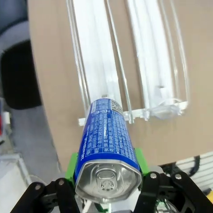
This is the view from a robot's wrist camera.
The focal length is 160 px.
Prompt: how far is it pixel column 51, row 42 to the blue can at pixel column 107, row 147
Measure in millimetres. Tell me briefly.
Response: About 296 mm apart.

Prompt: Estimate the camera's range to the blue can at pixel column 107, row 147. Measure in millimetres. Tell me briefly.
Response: The camera is 121 mm from the blue can at pixel column 107, row 147.

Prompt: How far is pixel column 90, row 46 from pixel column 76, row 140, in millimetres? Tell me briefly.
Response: About 216 mm, straight-line.

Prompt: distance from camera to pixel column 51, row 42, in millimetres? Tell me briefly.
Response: Roughly 326 mm.

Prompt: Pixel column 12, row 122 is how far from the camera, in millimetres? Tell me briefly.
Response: The camera is 1370 mm from pixel column 12, row 122.

